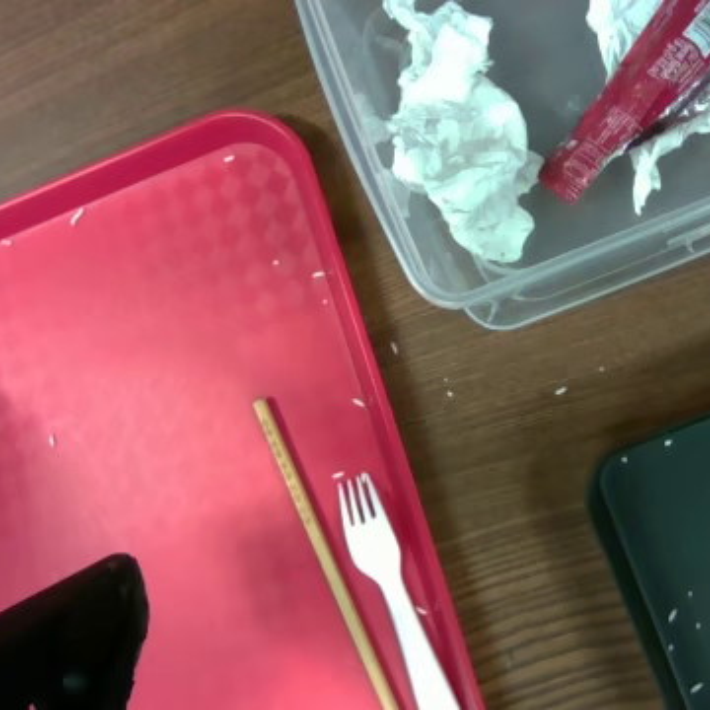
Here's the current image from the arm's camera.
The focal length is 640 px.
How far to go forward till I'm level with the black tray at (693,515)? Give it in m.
0.181 meters.
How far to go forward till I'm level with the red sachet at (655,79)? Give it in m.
0.249 meters.
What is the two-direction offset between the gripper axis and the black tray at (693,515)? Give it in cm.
Right by 11.7 centimeters, down by 13.2 centimeters.
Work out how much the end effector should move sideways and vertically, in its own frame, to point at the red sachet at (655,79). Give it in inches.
Right by 3.6 inches, up by 2.5 inches.
